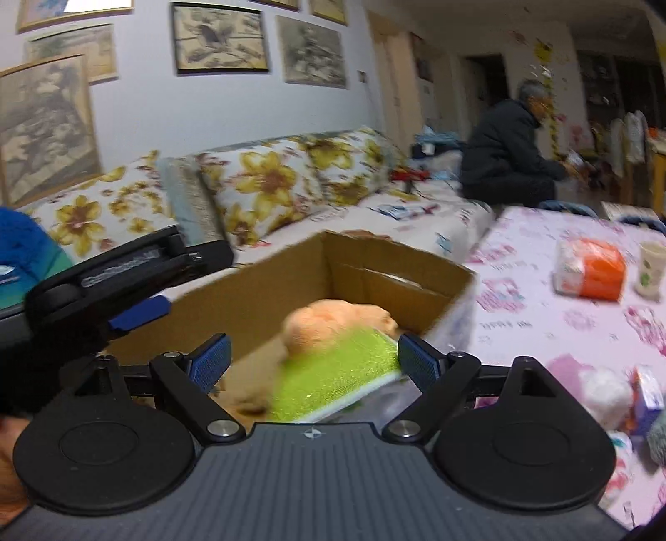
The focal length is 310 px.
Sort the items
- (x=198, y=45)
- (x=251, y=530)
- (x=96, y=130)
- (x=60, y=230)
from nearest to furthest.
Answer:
(x=251, y=530) < (x=60, y=230) < (x=96, y=130) < (x=198, y=45)

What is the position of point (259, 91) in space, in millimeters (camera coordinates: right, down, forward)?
(-264, -907, 1378)

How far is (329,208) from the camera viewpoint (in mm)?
1341

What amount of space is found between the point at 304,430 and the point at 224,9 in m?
1.78

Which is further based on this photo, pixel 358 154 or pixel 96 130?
pixel 358 154

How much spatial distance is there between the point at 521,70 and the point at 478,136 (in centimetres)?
297.8

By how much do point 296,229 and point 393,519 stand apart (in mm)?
1075

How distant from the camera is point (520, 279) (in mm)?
410

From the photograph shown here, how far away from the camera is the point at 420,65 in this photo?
8.347 ft

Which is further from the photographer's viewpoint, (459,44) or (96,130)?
(459,44)

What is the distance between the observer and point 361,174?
4.670ft

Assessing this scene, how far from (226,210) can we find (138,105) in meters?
0.61

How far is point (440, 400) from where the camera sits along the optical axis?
71 mm

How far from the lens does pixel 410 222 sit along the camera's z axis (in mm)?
1037

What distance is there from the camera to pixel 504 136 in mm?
1110

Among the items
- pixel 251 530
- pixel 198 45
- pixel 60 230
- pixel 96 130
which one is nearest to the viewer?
pixel 251 530

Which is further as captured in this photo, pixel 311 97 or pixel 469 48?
pixel 469 48

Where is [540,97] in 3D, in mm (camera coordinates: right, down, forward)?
(1086, -828, 1008)

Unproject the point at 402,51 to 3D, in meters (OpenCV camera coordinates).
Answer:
(0.904, -2.187, 2.454)

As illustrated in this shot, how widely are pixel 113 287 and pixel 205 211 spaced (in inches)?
40.01

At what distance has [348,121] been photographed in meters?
1.86

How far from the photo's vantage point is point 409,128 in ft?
9.02

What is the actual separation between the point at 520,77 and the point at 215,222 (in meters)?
4.04
